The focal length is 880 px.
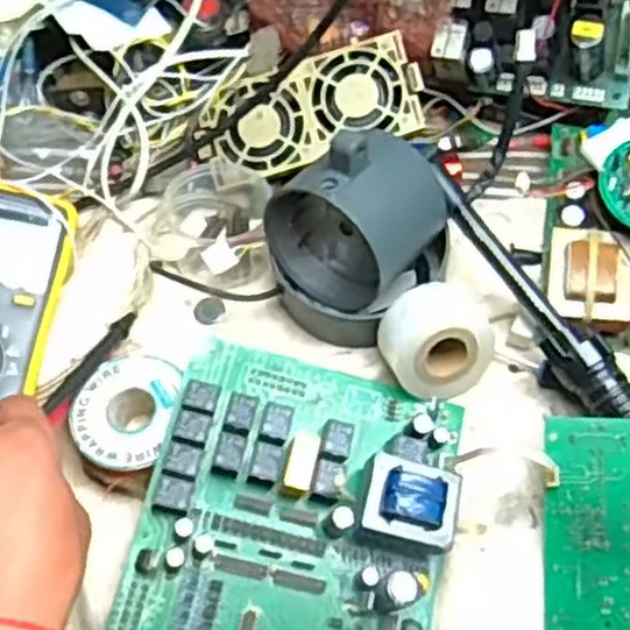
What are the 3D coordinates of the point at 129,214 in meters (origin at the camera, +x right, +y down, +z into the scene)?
(-0.118, -0.064, 0.564)

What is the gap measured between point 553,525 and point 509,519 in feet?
0.097

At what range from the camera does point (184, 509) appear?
0.442 meters

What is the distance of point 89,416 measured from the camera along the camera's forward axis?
48.3cm

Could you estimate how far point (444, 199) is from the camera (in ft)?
1.675

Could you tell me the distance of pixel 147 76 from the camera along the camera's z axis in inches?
22.22

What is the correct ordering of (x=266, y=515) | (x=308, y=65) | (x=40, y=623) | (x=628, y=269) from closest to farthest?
(x=40, y=623)
(x=266, y=515)
(x=628, y=269)
(x=308, y=65)

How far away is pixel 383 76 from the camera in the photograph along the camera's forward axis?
1.815 feet

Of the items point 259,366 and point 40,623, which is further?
point 259,366

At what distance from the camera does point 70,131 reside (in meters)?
0.598

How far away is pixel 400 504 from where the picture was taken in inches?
17.35

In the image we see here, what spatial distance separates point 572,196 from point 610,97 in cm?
7.8

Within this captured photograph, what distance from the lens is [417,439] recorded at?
478 millimetres

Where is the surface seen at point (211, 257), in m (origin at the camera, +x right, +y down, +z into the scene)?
(-0.060, -0.033, 0.509)

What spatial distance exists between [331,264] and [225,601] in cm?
20.3

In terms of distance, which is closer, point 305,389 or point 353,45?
point 305,389

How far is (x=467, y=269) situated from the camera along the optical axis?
0.556 metres

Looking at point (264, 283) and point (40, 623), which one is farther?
point (264, 283)

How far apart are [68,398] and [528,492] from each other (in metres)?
0.261

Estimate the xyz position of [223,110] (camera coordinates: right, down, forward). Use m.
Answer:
(-0.059, -0.131, 0.566)

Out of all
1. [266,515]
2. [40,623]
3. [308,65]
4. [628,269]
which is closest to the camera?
[40,623]

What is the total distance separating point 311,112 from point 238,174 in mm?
61

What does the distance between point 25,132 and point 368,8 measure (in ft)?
0.800
